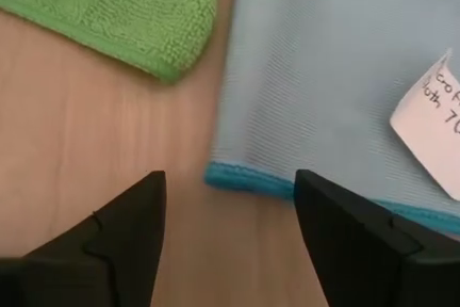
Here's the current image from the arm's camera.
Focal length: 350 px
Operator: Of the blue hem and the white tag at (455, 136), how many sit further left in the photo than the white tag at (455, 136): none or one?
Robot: one
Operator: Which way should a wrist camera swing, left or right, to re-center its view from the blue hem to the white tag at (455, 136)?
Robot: right
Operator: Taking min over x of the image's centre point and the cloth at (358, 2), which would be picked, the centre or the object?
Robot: the centre
